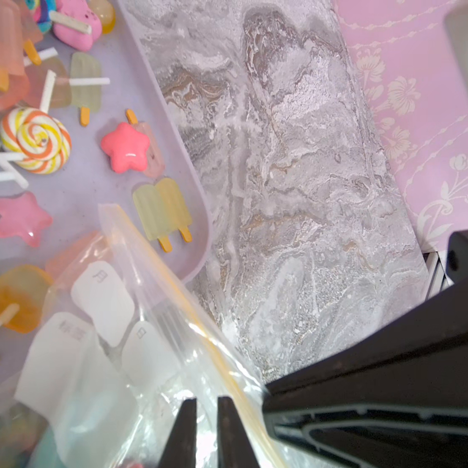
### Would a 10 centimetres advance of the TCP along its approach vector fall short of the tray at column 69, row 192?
no

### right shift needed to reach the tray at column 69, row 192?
no

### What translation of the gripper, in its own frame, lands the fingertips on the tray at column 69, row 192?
left: 6.4 centimetres, up: 5.0 centimetres, forward: 6.6 centimetres

